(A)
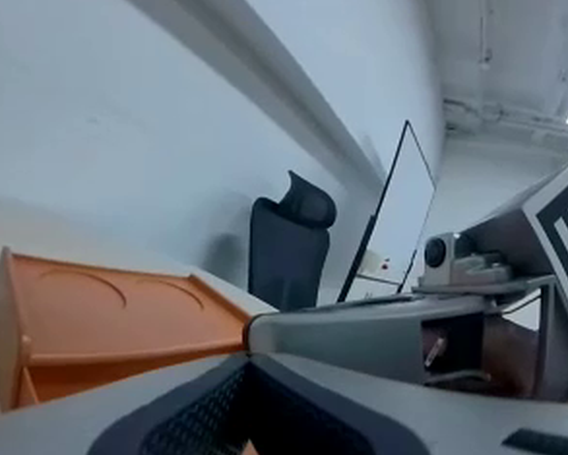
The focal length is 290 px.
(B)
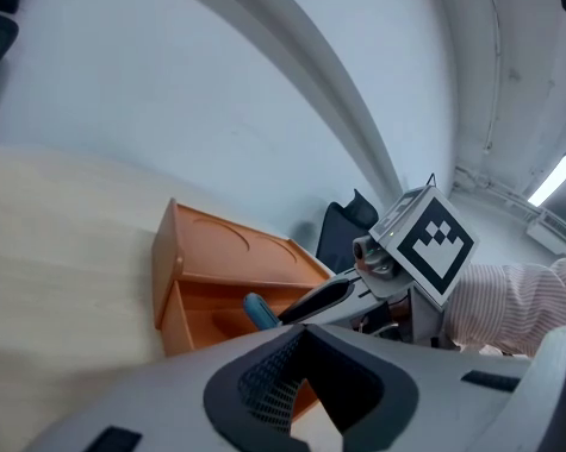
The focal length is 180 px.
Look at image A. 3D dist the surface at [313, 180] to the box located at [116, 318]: 1.391 m
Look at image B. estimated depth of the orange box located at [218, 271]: 0.170 m
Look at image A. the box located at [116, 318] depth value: 0.224 m
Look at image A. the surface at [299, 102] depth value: 1.220 m
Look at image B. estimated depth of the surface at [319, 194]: 1.082 m
